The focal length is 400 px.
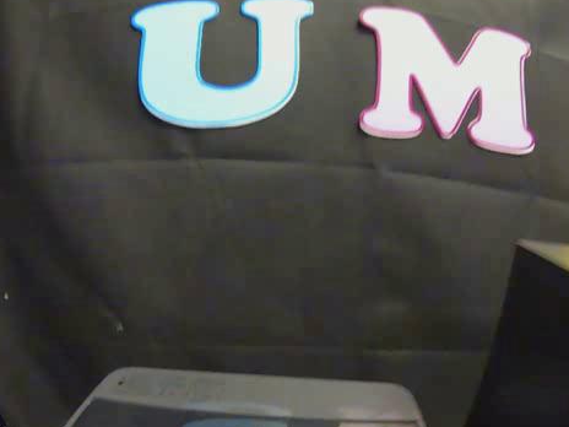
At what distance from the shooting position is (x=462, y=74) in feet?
2.225

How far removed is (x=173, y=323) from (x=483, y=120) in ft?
2.429

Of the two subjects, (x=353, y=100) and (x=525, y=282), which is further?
(x=353, y=100)

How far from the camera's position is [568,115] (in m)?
0.679

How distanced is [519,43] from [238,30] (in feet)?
1.809

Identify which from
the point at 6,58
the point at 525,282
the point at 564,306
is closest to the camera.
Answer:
the point at 564,306

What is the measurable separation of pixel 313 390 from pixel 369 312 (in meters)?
0.360

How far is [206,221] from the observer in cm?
69.6

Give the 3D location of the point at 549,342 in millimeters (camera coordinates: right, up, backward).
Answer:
(205, -101, -245)

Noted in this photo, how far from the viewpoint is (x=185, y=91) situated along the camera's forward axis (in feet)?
2.195

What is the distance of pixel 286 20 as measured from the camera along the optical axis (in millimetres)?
662

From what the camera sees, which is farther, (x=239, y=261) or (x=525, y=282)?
(x=239, y=261)

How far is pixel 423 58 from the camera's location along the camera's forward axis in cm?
67.5

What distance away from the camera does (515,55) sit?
2.189 ft

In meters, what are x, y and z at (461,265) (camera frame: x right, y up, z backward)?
(0.340, -0.101, -0.716)

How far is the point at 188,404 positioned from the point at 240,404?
2.24 inches

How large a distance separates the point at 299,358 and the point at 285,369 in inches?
1.59

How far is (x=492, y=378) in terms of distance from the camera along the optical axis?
1.077 feet

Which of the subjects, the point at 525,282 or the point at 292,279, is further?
the point at 292,279

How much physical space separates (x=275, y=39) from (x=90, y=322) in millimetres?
708

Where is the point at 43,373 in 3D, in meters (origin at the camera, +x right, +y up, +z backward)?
(-0.570, -0.387, -0.741)

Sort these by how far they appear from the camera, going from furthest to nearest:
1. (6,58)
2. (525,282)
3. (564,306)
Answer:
(6,58) > (525,282) > (564,306)

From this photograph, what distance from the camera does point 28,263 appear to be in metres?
0.696
